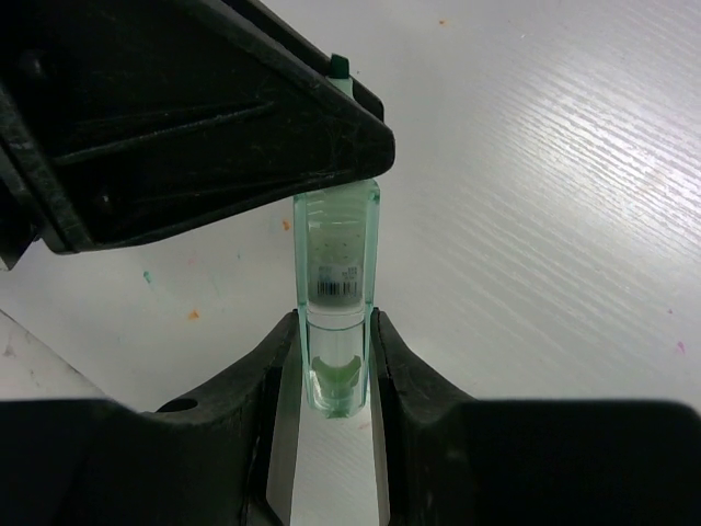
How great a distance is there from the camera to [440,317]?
20.1 centimetres

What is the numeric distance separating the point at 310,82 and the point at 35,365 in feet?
0.836

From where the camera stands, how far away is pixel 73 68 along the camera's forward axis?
8.8 centimetres

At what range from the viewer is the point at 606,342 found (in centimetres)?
18.7

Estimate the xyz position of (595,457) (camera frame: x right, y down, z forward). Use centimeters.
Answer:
(1.8, 1.4, 3.1)

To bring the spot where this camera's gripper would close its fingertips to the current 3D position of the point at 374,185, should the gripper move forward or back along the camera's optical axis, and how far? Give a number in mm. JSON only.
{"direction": "back", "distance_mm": 18}

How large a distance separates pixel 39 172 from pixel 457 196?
15.5 centimetres

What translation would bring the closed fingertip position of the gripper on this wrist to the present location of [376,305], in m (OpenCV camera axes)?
(0.016, -0.001, 0.058)

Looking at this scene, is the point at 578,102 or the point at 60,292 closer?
the point at 578,102

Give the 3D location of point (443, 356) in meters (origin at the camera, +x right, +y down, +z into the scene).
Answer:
(0.042, 0.042, 0.203)

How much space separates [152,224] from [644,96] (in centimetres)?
19.2

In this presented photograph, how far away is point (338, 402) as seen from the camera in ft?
0.492

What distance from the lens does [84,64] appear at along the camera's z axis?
88 mm

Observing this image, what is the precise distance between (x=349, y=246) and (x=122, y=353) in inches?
6.96

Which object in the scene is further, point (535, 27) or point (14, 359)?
point (14, 359)

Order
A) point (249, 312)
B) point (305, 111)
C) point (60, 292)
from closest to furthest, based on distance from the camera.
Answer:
point (305, 111) → point (249, 312) → point (60, 292)

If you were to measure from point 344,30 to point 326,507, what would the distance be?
23.5 cm

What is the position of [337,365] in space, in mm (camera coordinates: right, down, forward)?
(-5, 33, 144)

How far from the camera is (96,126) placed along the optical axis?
95mm

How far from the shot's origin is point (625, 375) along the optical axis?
187 millimetres

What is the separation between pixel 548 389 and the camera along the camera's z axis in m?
0.194

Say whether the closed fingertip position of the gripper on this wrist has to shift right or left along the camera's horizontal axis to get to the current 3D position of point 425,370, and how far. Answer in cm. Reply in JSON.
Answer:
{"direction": "right", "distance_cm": 2.1}

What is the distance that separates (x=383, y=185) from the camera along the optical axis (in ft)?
0.660

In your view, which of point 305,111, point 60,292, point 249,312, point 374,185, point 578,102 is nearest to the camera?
point 305,111

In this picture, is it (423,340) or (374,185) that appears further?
(423,340)

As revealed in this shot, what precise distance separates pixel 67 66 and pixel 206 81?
27 mm

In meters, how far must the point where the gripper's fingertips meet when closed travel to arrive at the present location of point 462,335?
0.077
